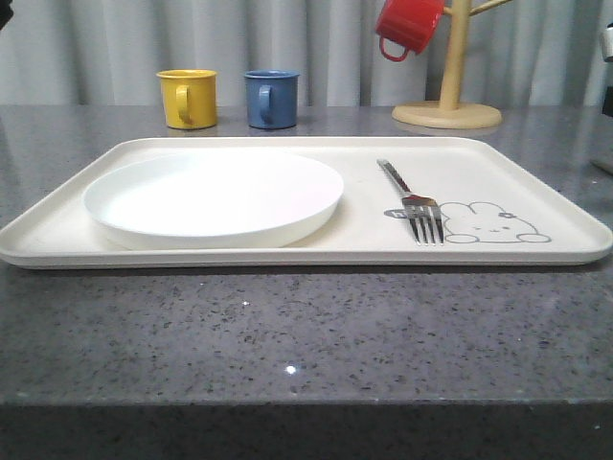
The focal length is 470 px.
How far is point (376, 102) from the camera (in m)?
0.789
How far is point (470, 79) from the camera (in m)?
0.764
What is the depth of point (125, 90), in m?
0.766
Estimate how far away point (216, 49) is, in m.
0.738
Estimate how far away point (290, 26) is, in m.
0.726
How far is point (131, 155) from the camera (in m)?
0.489
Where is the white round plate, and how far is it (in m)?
(128, 203), 0.362 m
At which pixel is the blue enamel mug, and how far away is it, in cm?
(271, 93), 59.2 cm
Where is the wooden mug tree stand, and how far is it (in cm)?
(447, 112), 66.5 cm
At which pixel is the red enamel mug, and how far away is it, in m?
(411, 24), 0.608 m
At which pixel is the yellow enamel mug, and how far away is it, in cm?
(189, 94), 58.9 cm
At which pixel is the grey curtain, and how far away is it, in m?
(54, 53), 0.747 m
